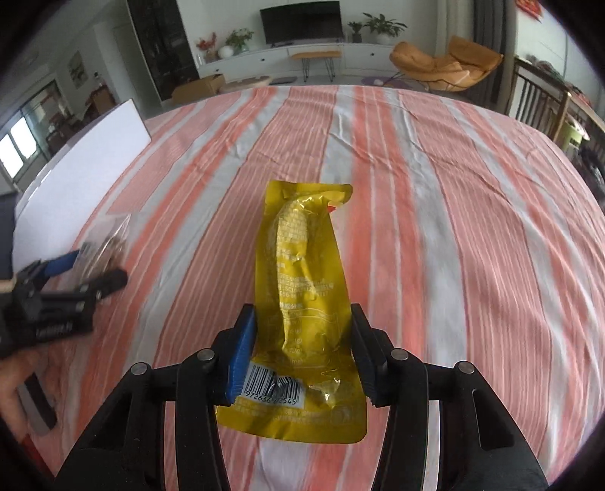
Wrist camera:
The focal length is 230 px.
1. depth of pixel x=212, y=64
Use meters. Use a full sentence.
The camera is separated from pixel x=212, y=64 by 1.980 m.
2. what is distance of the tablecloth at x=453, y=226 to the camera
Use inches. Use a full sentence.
The tablecloth at x=453, y=226 sits 6.4 in from the camera.
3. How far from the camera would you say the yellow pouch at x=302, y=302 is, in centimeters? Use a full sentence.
Measured from the camera, the yellow pouch at x=302, y=302 is 11.0 cm away.
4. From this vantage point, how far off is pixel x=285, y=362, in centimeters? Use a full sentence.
Measured from the camera, pixel x=285, y=362 is 9.5 cm away.
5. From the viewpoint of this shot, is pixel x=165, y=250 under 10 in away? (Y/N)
Y
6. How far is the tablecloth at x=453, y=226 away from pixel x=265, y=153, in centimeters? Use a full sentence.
A straight line from the tablecloth at x=453, y=226 to pixel x=265, y=153 would be 21.1 cm long.
